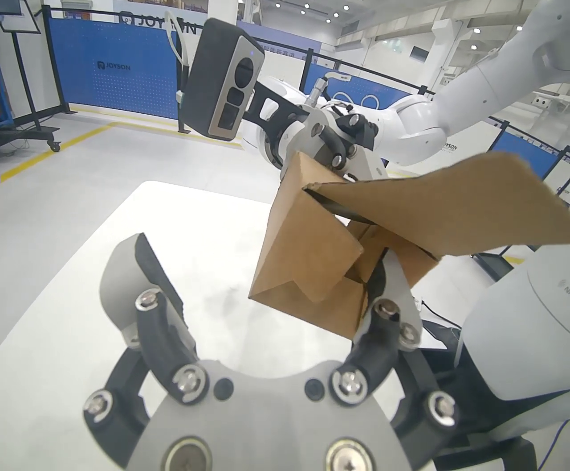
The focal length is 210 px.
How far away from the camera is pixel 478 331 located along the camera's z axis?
0.39 m

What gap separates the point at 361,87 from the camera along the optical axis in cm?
242.3

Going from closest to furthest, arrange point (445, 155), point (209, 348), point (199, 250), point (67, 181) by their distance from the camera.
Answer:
point (209, 348) < point (199, 250) < point (67, 181) < point (445, 155)

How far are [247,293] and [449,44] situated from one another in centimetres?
566.0

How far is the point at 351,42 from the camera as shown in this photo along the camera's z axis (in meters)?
4.40

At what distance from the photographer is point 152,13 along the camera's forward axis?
2188mm

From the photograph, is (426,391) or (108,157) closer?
(426,391)

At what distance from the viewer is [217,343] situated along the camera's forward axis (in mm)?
323

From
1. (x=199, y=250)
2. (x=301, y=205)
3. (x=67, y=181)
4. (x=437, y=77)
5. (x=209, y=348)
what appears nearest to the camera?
(x=301, y=205)

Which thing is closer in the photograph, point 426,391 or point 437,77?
point 426,391

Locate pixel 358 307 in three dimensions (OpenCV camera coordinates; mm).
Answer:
(51, 40, 127)

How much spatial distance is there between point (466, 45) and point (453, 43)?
0.45 metres

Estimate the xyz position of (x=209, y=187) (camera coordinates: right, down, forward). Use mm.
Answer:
(-557, -451, 1868)

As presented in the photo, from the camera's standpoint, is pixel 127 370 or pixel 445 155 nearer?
pixel 127 370

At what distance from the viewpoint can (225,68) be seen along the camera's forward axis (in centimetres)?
12.6

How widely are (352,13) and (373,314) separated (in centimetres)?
684.2

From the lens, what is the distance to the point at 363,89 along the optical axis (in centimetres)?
243.6

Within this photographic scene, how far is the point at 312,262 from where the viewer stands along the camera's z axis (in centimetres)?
10.5

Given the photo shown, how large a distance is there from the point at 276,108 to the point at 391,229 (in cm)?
18.6

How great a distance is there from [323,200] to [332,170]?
0.224 feet

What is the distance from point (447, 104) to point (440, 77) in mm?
5247

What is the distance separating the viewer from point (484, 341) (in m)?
0.36

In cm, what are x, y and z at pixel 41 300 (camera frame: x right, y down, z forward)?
(-35.1, 9.2, 29.7)
